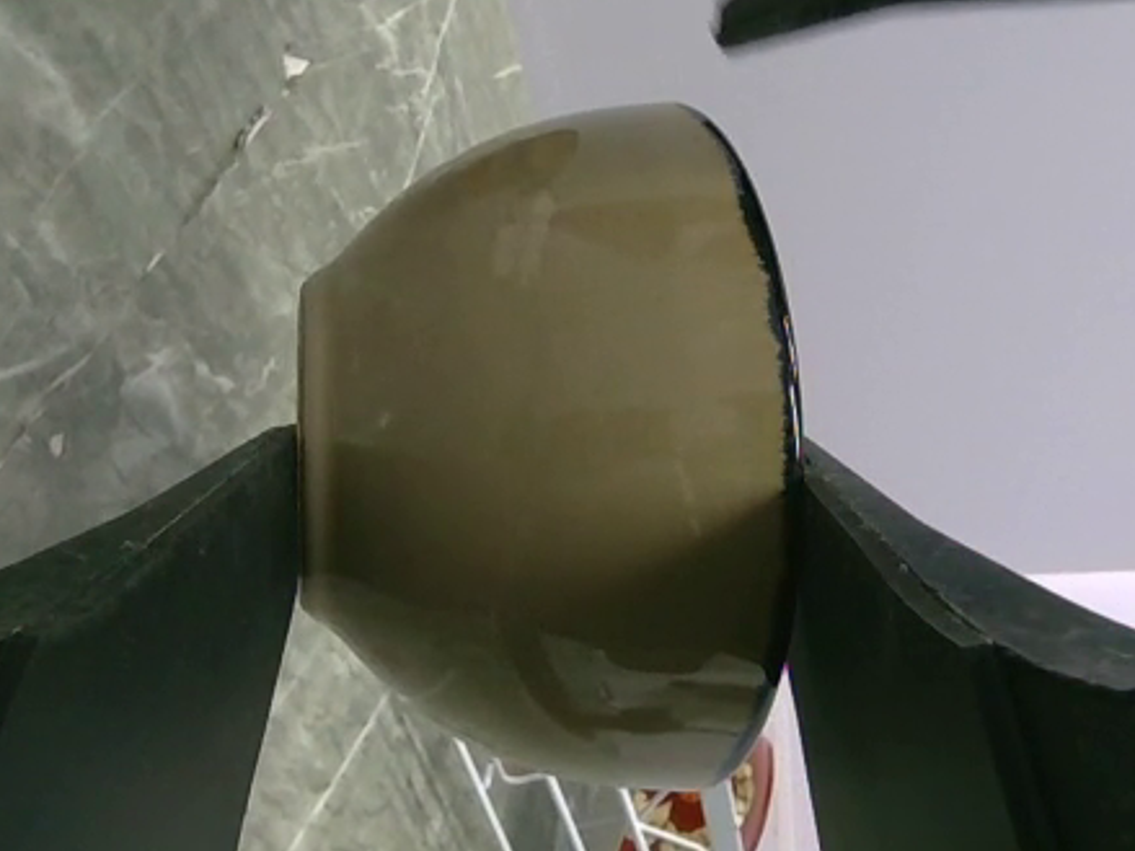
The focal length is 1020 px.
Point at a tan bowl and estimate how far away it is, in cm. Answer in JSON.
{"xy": [546, 378], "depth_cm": 12.4}
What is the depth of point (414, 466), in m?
0.13
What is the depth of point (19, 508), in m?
0.20
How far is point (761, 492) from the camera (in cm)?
12.1
